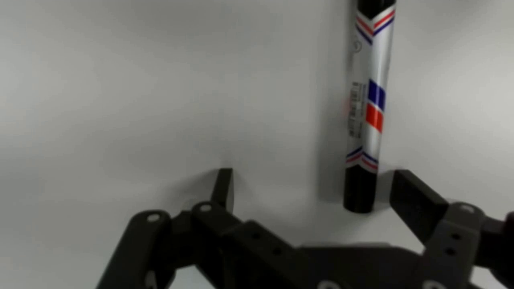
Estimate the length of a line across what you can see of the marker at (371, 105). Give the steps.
Real size: about 1.5 cm
Edges: (350, 103), (385, 107)
Size in the image = sqrt((385 - 350)^2 + (107 - 103)^2) = 35 px
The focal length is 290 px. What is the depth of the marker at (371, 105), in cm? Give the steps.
Distance = focal length * real size / size in the image = 290 * 1.5 / 35 = 12.4 cm
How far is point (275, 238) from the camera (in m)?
0.091
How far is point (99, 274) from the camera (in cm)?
18.5
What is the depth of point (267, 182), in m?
0.160
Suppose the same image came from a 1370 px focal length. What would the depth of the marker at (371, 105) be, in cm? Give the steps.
Distance = focal length * real size / size in the image = 1370 * 1.5 / 35 = 58.7 cm
